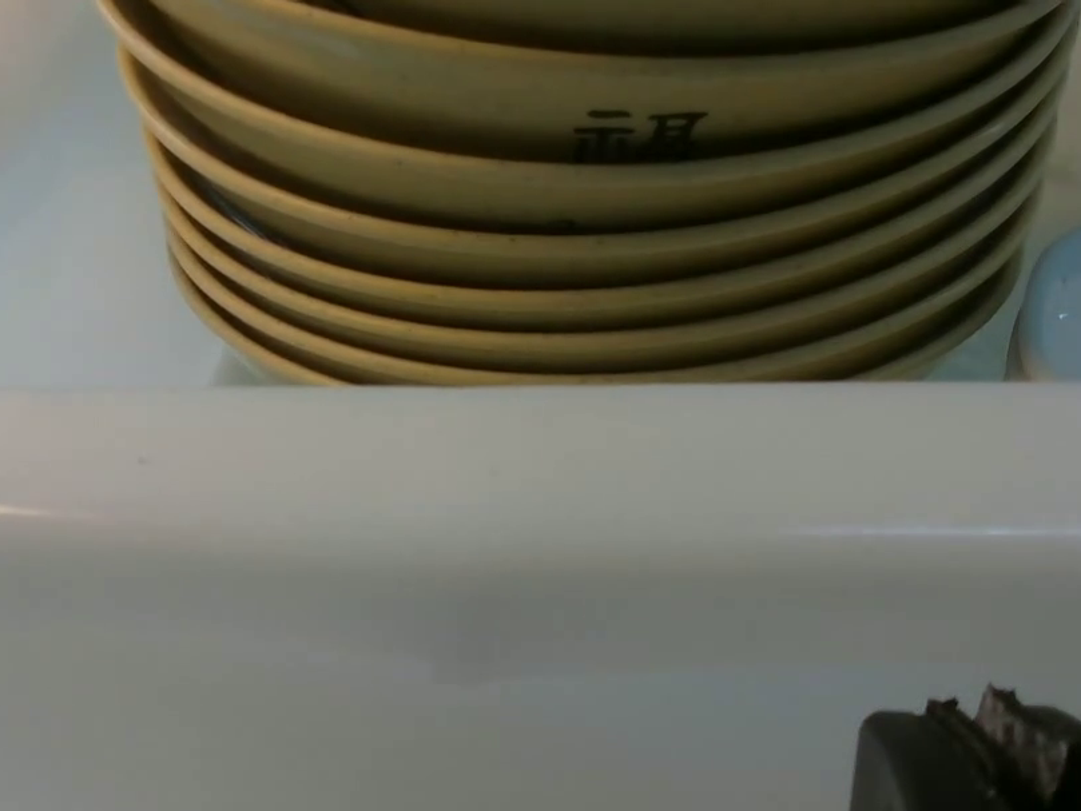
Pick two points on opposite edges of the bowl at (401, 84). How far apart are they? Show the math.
Actual size ≈ 12.8 cm
Edges: (222, 82), (969, 82)
Apparent size = 969 − 222 = 747 px
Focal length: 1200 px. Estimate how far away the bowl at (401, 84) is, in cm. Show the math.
Distance from the camera = focal length × actual size ÷ apparent size = 1200 × 12.8 ÷ 747 = 20.6 cm
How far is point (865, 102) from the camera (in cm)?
19.9
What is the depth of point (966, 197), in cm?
22.5
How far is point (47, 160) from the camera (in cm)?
29.4
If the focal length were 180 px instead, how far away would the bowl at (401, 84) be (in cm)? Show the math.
Distance from the camera = focal length × actual size ÷ apparent size = 180 × 12.8 ÷ 747 = 3.1 cm
